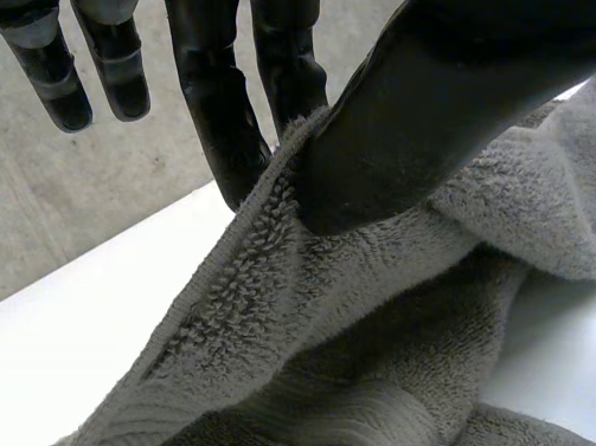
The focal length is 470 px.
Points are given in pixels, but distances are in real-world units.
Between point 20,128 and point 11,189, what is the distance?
8.7 cm

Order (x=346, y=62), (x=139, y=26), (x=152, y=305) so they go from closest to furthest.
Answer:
(x=152, y=305)
(x=139, y=26)
(x=346, y=62)

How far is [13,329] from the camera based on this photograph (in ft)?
1.68

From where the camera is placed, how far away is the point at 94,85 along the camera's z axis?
27.42 inches

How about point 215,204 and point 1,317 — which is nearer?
point 1,317

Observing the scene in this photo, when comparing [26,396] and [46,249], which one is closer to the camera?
[26,396]

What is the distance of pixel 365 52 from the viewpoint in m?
1.16

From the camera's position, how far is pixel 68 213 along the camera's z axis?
67.3 centimetres

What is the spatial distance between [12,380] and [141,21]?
585 mm

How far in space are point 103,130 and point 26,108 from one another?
0.364 feet

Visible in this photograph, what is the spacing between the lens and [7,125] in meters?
0.62

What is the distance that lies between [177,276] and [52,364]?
15.2cm

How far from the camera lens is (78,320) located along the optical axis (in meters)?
0.48

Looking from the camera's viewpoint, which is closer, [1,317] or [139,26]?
[1,317]

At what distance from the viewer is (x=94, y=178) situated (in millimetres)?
701

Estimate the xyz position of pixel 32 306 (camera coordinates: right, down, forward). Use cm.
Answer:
(-33.3, 10.6, 55.7)

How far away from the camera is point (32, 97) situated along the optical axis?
639 mm

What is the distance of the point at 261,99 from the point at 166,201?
293mm

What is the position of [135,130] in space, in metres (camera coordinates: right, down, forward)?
(-0.264, -0.150, 0.748)

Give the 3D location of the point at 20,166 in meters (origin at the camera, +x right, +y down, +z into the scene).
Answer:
(-0.387, -0.080, 0.628)

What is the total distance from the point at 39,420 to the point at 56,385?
41mm

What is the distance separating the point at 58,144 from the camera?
66.3 centimetres

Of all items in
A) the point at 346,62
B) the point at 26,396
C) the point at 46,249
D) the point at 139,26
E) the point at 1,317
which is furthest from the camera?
the point at 346,62
